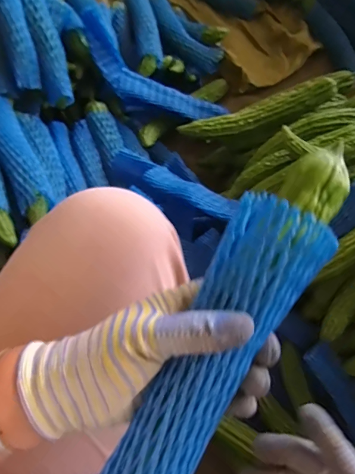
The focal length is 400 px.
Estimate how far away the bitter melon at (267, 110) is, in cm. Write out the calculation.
Edge pixels: (186, 136), (336, 82)
Physical size ≈ 28.9 cm
Size in the image = √((336 − 186)² + (136 − 82)²) = 159 px
Distance from the camera = focal length × physical size ÷ size in the image = 400 × 28.9 ÷ 159 = 72.7 cm
